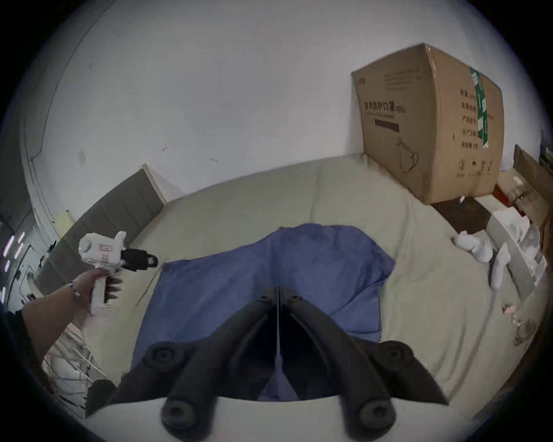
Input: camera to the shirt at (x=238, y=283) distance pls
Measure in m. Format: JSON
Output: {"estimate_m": 0.346}
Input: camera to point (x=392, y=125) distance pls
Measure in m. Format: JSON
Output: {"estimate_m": 0.462}
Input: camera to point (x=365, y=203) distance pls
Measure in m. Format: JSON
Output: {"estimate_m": 0.467}
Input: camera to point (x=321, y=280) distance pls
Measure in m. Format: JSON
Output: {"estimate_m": 0.302}
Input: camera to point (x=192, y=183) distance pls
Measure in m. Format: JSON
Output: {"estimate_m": 1.068}
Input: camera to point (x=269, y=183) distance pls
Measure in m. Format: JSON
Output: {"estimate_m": 0.790}
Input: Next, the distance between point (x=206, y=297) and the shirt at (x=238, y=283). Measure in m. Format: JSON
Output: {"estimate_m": 0.089}
